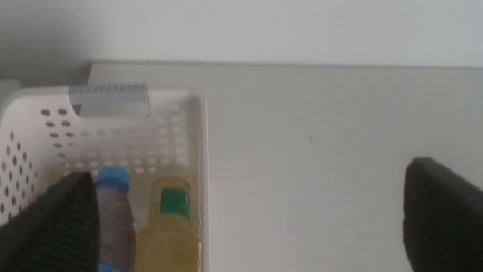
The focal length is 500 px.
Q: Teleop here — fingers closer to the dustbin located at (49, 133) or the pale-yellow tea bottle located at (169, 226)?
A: the pale-yellow tea bottle
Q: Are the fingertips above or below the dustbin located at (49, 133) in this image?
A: below
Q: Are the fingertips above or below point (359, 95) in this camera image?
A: below
